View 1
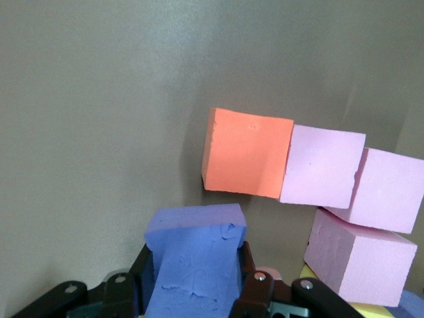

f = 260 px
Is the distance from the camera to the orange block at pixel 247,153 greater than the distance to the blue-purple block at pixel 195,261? yes
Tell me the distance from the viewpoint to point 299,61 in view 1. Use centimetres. 24.3 cm
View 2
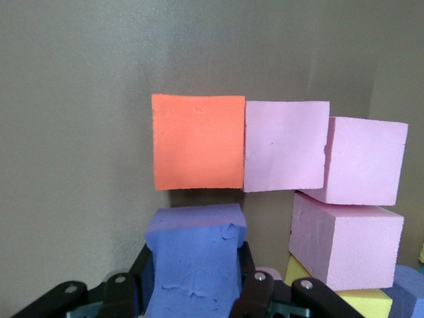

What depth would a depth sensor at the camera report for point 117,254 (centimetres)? 23.1 cm
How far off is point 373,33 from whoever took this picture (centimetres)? 23.5 cm
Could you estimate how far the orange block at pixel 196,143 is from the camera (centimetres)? 16.5 cm
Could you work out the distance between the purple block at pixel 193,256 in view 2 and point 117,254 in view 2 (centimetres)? 11.7 cm
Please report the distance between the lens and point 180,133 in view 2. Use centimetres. 16.2 cm
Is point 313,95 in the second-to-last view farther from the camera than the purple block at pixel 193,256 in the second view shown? yes
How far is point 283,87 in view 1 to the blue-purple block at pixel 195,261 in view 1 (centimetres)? 18.0 cm
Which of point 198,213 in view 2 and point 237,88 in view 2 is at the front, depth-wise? point 198,213 in view 2
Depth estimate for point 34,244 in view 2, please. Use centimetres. 21.8 cm
